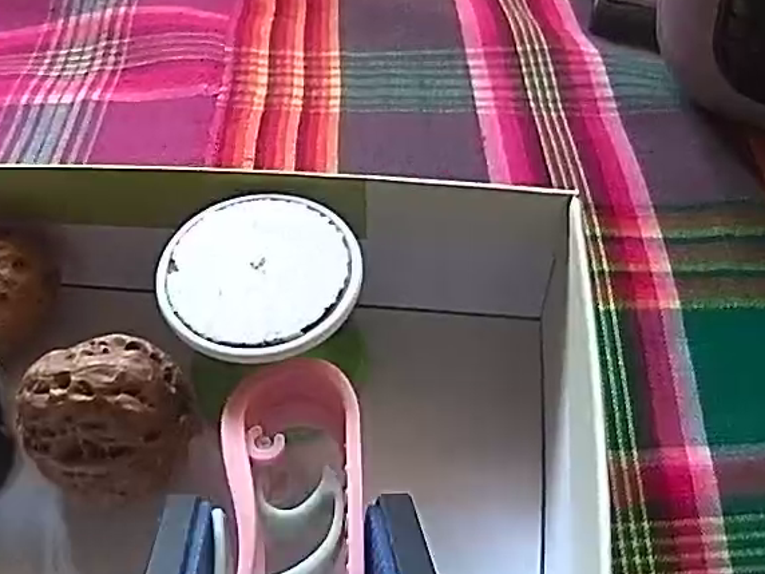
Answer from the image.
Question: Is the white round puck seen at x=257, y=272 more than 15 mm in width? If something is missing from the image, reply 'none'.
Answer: yes

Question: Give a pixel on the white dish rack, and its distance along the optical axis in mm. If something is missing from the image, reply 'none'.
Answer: none

